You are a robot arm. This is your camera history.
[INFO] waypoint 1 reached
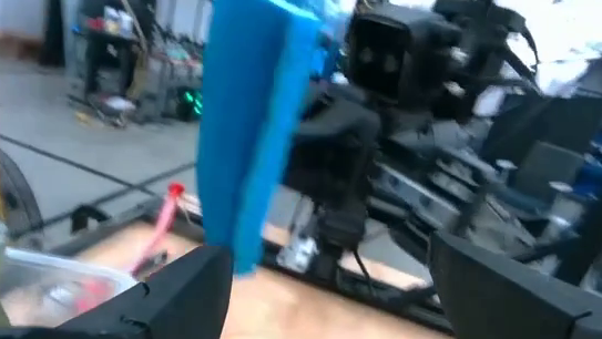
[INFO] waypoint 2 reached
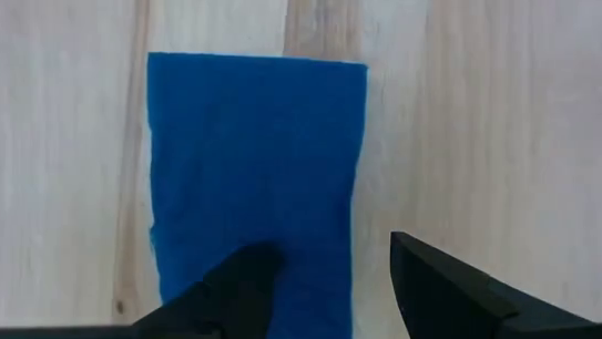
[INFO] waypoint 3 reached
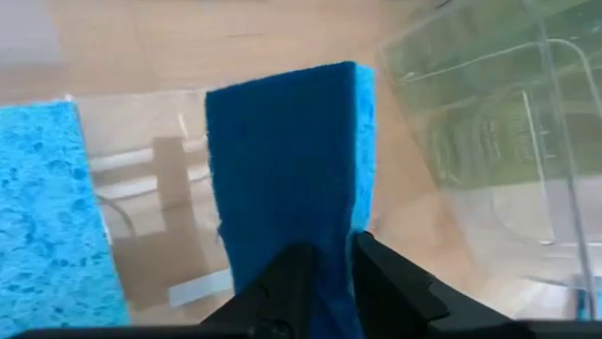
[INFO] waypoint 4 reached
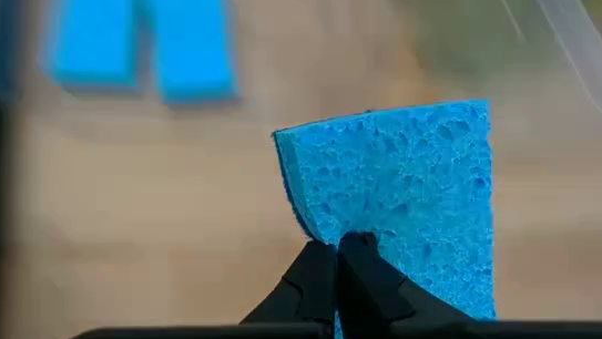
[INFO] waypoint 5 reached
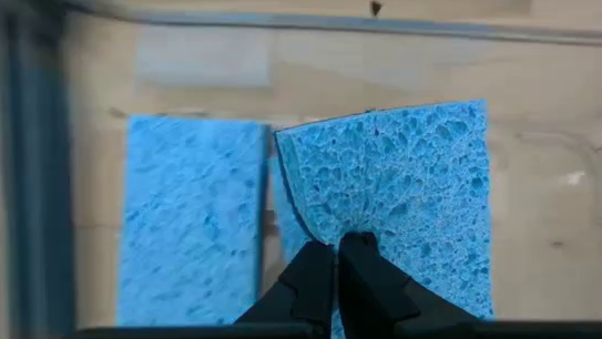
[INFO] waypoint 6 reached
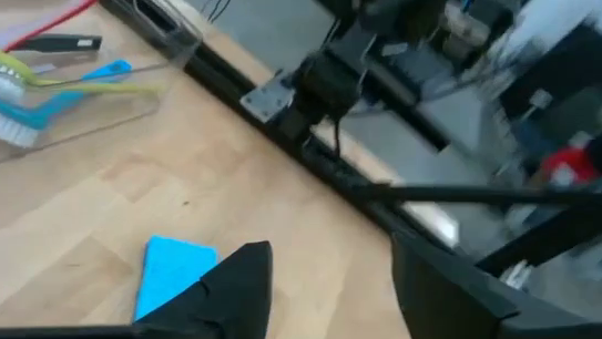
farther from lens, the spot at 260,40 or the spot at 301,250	spot at 260,40
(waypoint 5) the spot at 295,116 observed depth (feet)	0.5
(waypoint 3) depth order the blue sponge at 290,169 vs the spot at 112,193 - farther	spot at 112,193
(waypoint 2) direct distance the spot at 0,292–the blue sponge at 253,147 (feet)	0.3
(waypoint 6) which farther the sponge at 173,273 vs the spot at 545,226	spot at 545,226
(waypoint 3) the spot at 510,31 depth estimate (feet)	0.7
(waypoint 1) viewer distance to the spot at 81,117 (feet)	12.6
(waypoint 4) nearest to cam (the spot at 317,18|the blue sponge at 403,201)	blue sponge at 403,201
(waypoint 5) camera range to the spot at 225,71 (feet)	0.5
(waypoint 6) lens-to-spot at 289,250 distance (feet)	1.4
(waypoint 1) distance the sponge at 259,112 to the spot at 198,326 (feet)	0.2
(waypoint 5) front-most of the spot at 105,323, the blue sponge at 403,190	blue sponge at 403,190
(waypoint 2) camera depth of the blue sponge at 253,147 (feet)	0.4
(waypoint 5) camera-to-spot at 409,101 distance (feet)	0.5
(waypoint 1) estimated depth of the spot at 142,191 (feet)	8.7
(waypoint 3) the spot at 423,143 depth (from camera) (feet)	0.8
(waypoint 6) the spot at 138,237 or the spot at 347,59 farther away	spot at 347,59
